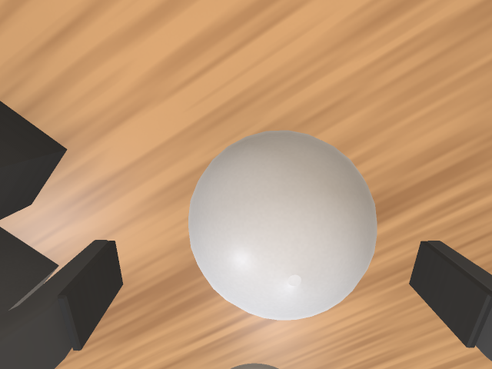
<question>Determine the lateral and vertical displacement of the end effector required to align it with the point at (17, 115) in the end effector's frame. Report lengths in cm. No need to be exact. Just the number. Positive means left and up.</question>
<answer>(9, 5)</answer>
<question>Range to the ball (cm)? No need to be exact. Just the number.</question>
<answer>5</answer>
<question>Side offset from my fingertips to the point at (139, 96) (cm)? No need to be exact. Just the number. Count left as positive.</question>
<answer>5</answer>
